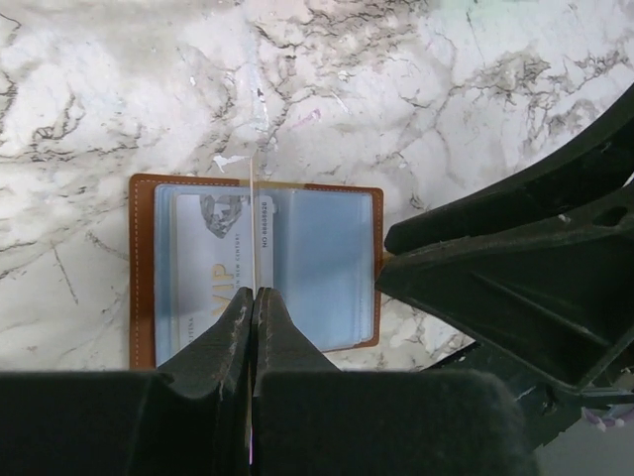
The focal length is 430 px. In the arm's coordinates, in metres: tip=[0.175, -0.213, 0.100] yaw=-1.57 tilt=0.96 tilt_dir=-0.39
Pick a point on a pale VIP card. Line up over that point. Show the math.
Pale VIP card: at (213, 217)
Going straight down, the gripper lands at: (191, 278)
Gap right in the picture ≈ 0.012 m
Gap up in the picture ≈ 0.031 m
Picture right, in the arm's axes = (cos(yaw), sin(yaw)) = (cos(-1.57), sin(-1.57)) = (0.001, -1.000)
Picture up, in the arm's axes = (-sin(yaw), cos(yaw)) = (1.000, 0.001)
Move = gap right * picture right + gap up * picture up = 0.012 * (0.001, -1.000) + 0.031 * (1.000, 0.001) = (0.031, -0.012) m
Target = tip + move = (0.175, -0.213) + (0.031, -0.012) = (0.206, -0.225) m
Length of the move = sqrt(0.031^2 + (-0.012)^2) = 0.033 m
Lined up to begin with (within 0.02 m)? 0.033 >= 0.02, so no
